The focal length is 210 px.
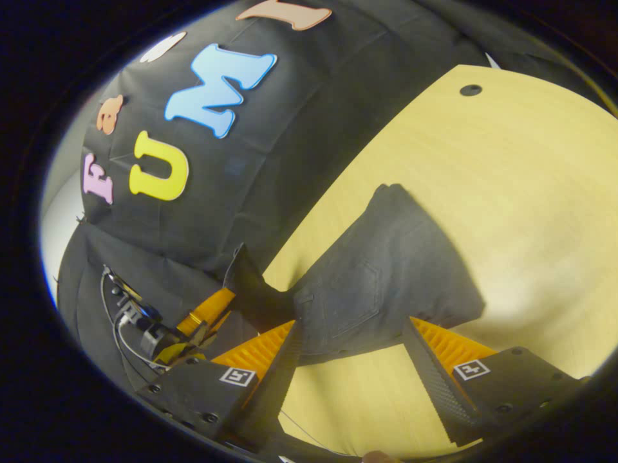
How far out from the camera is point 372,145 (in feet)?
1.65

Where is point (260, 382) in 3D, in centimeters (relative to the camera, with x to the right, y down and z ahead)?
(-2.7, 7.5, 6.7)

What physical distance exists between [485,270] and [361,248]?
18.4 cm

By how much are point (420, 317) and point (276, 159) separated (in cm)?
70.7

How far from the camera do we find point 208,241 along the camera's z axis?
3.138 ft

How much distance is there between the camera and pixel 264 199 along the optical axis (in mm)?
818

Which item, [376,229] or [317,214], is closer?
[376,229]

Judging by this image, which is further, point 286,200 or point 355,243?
point 286,200

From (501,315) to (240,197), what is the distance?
0.87m

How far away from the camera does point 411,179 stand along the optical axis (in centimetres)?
31.2

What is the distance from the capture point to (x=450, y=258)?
173mm

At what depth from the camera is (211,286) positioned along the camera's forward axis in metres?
1.11

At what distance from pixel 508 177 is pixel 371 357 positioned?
32.9cm

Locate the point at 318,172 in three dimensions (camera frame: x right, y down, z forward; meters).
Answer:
(0.031, -0.252, 0.751)

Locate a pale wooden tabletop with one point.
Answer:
[535, 193]

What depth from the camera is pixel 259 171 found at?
0.73 m

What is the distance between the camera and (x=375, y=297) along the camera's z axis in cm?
24.0

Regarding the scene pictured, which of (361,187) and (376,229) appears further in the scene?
(361,187)

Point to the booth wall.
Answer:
(245, 148)
